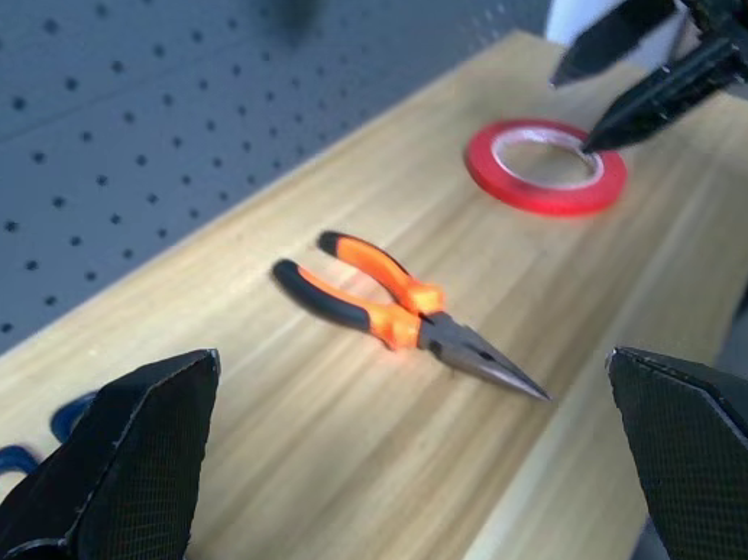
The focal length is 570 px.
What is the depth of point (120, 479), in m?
0.067
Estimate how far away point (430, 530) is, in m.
0.234
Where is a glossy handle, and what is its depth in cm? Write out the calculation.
Pixel: (395, 326)
Opposite edges: (273, 272), (417, 337)
Apparent span = √((417 - 273)² + (337 - 272)²) = 158 px
Real span ≈ 8.8 cm
Distance from the camera = focal length × real span / apparent span = 570 × 8.8 / 158 = 31.7 cm
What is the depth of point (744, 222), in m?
0.378
